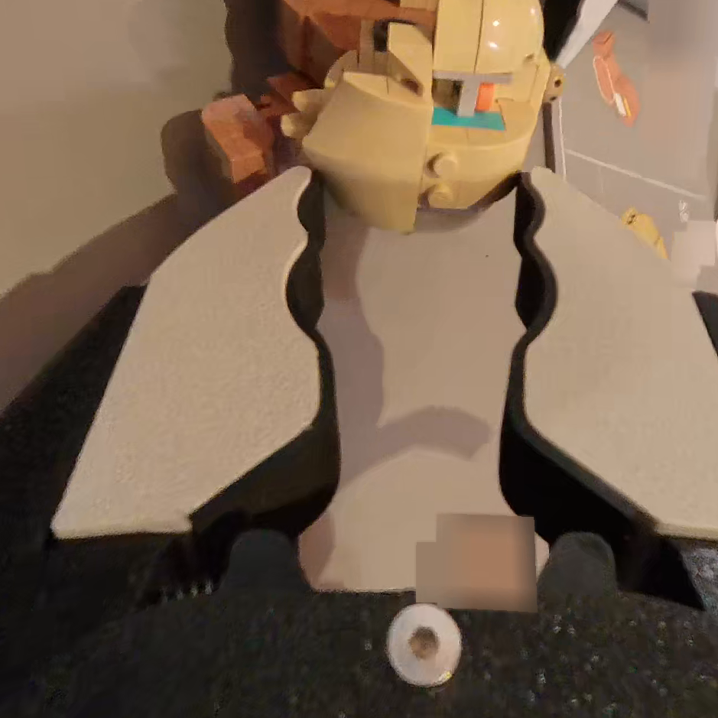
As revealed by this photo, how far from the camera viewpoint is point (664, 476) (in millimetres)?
69

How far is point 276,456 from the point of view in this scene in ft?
0.24

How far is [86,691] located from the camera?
0.184 feet

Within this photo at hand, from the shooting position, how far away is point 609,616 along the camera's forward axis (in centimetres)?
5.6

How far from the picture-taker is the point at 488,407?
0.21m

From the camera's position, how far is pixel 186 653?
0.187 ft

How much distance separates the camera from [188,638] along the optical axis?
0.190 feet

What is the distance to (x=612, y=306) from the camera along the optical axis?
8.7 cm

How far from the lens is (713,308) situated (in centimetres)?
8.6
